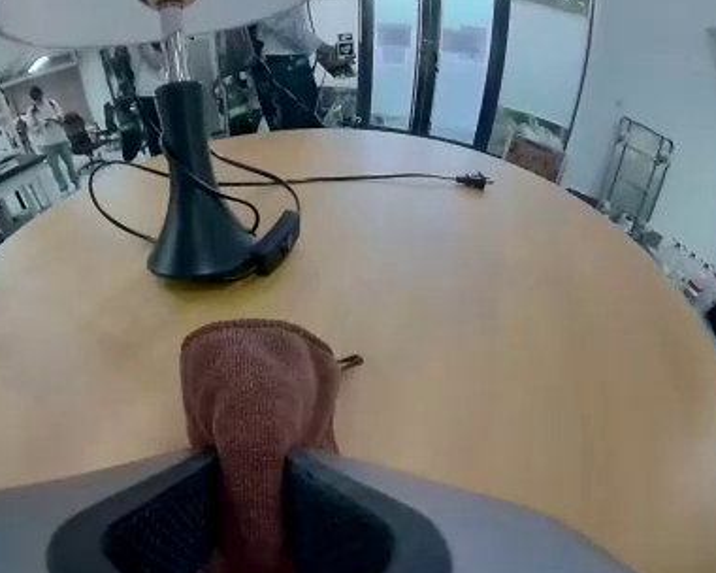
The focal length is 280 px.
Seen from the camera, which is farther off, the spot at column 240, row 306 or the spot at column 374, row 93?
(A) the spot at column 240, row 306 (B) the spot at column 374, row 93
B
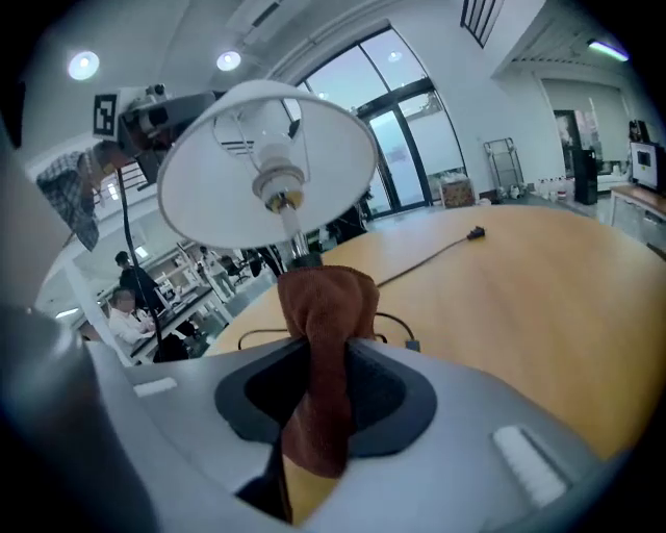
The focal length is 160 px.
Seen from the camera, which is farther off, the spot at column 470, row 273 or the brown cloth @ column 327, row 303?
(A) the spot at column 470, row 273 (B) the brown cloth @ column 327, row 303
A
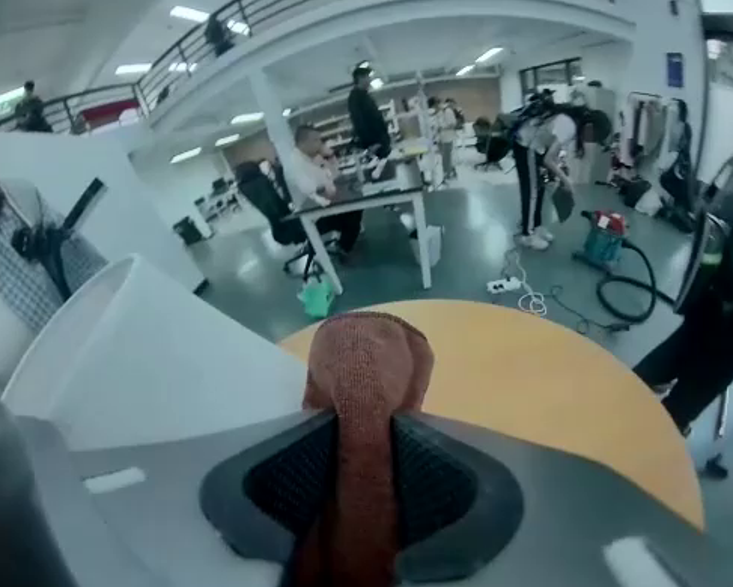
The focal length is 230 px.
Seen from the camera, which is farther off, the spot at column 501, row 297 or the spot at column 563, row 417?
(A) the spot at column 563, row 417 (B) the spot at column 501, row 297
B
